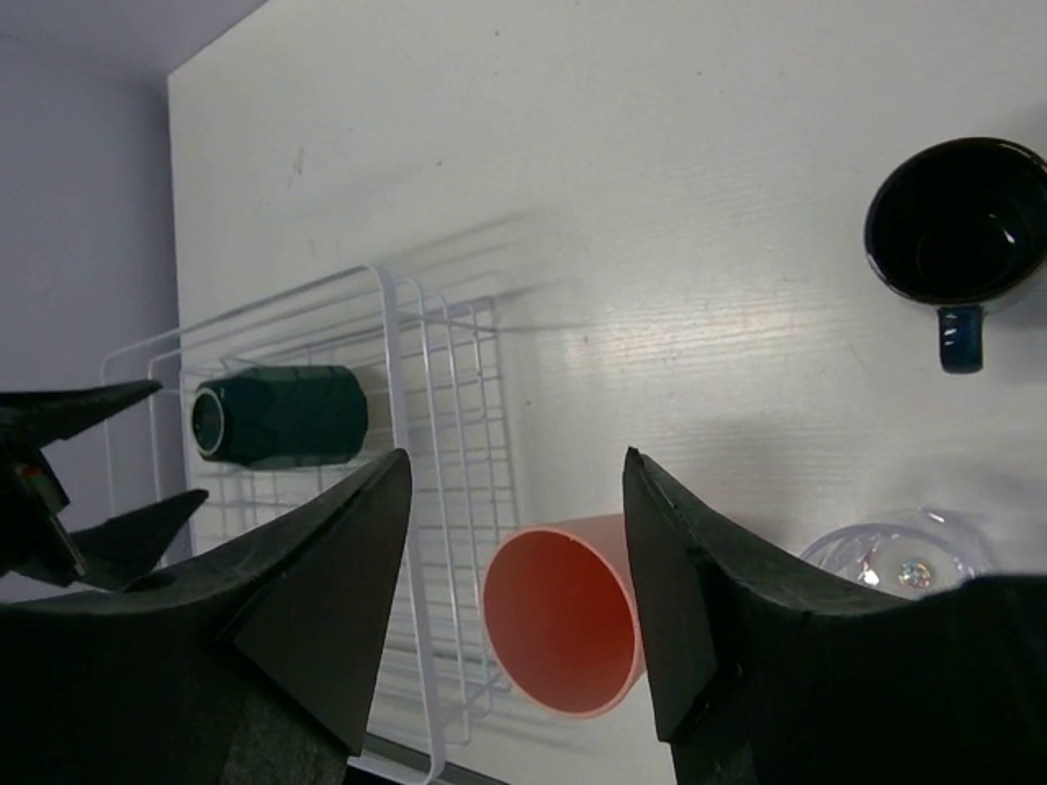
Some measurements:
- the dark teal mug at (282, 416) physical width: 0.08 metres
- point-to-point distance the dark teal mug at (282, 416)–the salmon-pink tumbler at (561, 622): 0.25 metres
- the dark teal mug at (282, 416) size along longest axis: 0.13 metres
